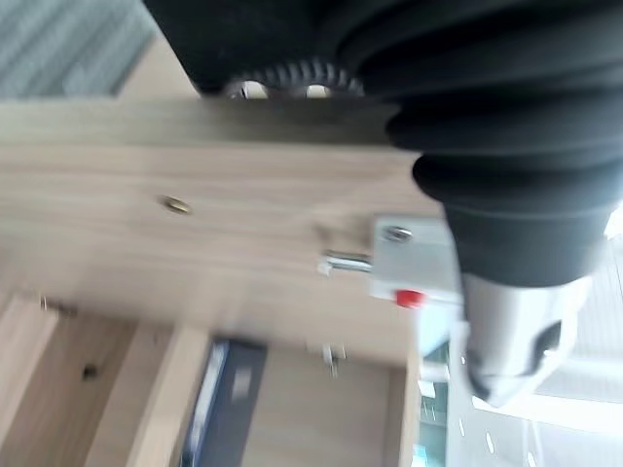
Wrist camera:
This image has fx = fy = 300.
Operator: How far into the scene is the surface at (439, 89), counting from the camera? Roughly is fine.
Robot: ~0.05 m
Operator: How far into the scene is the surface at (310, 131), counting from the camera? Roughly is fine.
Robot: ~0.09 m
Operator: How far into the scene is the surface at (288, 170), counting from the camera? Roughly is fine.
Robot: ~0.11 m
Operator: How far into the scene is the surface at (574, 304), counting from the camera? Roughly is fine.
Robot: ~0.07 m
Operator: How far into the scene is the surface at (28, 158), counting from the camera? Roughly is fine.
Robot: ~0.13 m
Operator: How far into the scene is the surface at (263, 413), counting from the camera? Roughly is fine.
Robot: ~0.58 m
